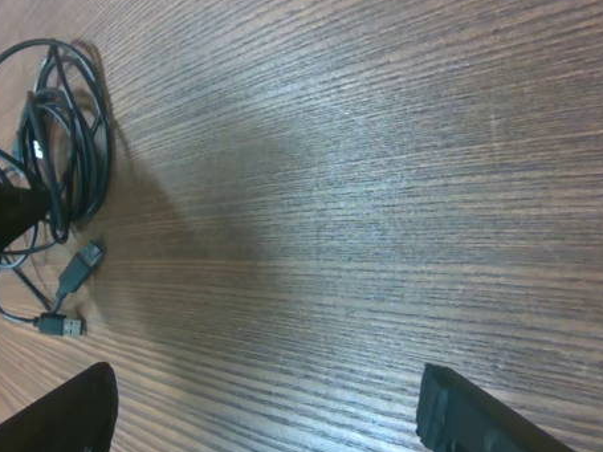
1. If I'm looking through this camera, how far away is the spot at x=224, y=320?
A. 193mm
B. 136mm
A.
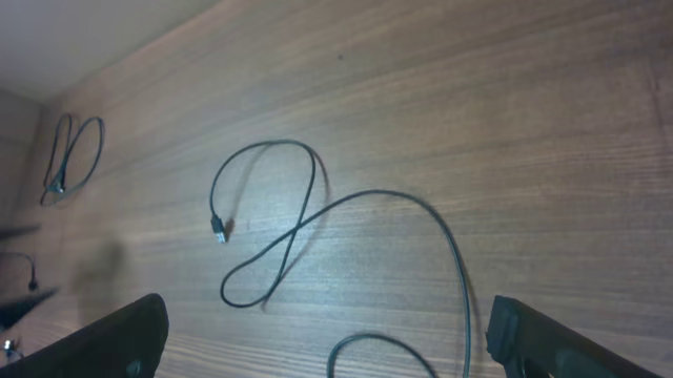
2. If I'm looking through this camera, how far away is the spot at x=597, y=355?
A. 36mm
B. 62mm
B.
